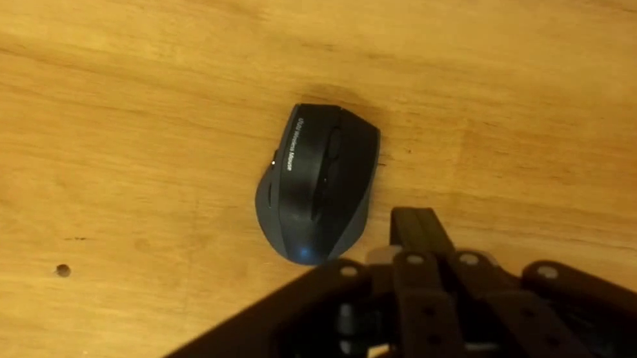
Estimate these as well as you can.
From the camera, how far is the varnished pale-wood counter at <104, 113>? It's roughly 10.9 inches from the lens.
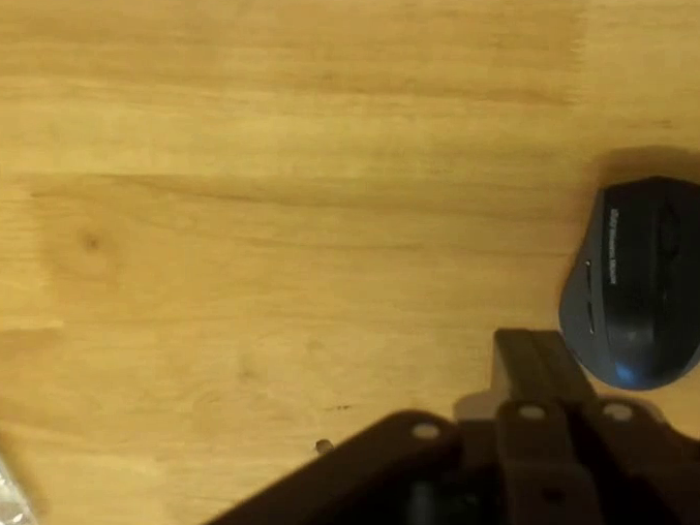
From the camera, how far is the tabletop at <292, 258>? It's roughly 13.5 inches from the lens.
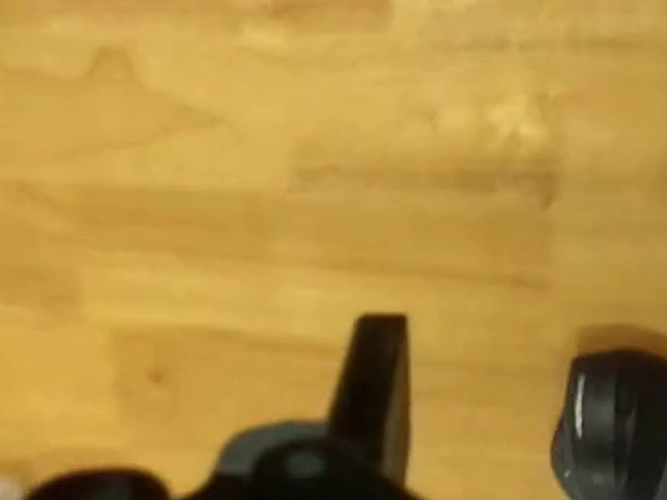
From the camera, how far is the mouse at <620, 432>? It's roughly 20.9 inches from the lens.
